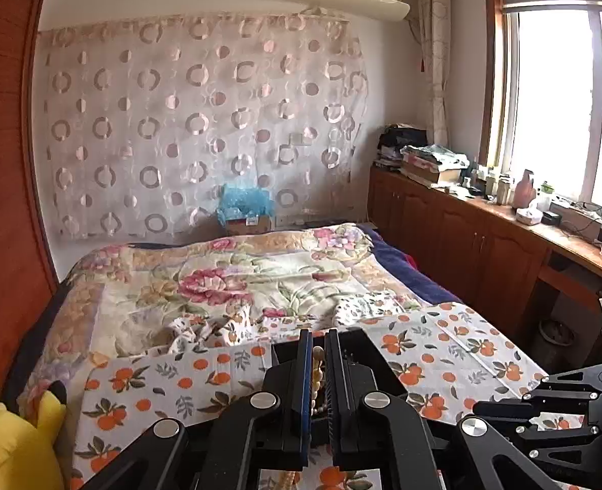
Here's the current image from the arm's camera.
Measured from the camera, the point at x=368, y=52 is 77.9 inches away.
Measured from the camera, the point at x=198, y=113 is 70.9 inches away.
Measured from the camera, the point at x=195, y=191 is 78.6 inches away.
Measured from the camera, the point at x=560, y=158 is 52.2 inches away.
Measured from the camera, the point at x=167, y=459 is 2.1 inches away.
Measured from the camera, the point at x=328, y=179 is 88.4 inches away.
